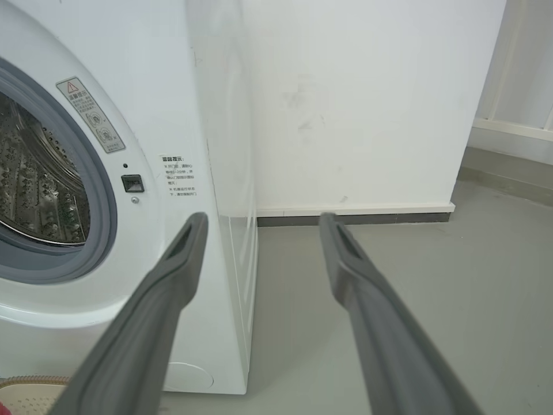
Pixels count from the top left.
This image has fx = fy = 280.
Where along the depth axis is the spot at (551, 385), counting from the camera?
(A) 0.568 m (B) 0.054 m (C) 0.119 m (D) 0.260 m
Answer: A
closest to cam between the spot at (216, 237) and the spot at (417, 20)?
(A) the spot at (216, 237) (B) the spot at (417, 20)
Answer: A
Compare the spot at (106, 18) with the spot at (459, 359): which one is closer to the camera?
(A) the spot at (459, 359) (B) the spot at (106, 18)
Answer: B
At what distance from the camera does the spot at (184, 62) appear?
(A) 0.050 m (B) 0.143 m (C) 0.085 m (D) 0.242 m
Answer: D
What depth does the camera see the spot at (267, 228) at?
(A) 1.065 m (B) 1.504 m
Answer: A
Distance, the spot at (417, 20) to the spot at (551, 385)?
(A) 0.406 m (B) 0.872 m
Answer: B
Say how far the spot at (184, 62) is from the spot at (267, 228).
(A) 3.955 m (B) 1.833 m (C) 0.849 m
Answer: C
